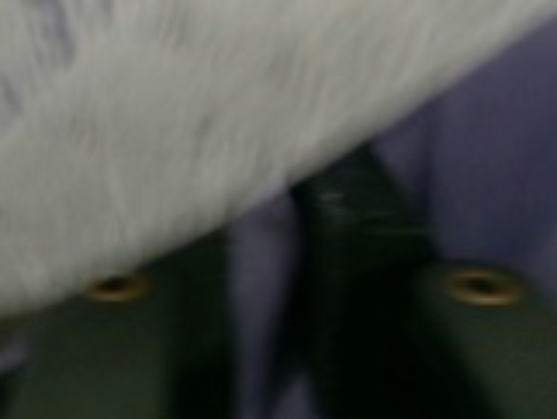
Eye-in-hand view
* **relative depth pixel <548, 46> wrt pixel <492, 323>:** 3.7 centimeters
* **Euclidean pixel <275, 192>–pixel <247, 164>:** 0.5 centimeters
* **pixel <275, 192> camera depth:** 9.0 centimeters
